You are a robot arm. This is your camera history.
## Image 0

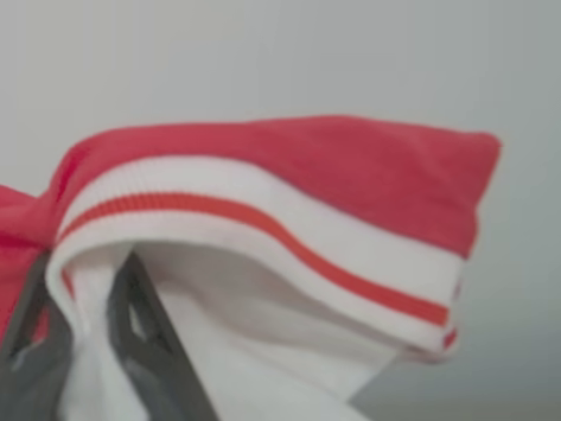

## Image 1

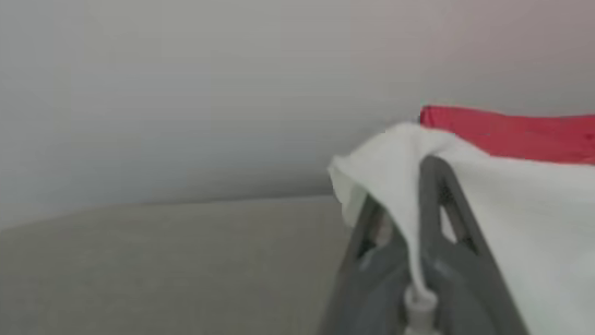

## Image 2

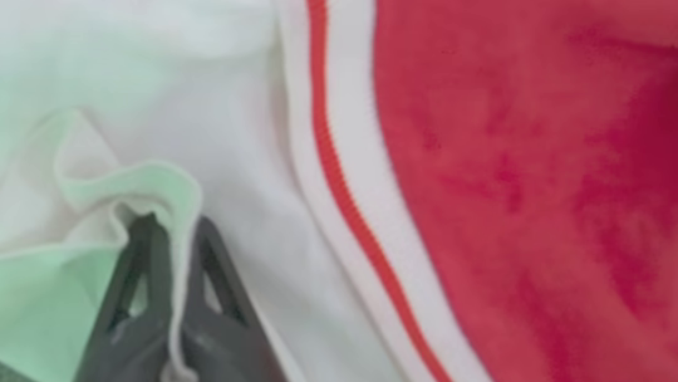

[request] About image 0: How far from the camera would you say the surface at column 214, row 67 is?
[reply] 42.3 centimetres
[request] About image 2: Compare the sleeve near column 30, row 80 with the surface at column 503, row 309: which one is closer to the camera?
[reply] the sleeve near column 30, row 80
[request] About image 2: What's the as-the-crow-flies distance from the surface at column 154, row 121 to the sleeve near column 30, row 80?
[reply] 2.1 centimetres
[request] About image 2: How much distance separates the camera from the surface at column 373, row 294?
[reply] 10.8 centimetres
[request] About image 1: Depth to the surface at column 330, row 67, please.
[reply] 38.9 centimetres
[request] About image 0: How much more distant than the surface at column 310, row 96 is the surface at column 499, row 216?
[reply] 9.5 centimetres
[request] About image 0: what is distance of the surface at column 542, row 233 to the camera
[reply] 55.7 centimetres
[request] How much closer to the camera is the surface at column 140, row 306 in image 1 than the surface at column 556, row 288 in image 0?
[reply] 29.4 centimetres
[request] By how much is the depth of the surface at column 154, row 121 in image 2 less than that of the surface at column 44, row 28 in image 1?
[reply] 28.8 centimetres
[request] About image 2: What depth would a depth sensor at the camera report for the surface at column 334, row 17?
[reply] 10.2 centimetres
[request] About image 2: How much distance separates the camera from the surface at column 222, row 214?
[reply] 9.9 centimetres
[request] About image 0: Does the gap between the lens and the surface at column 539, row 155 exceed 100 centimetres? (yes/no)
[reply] no
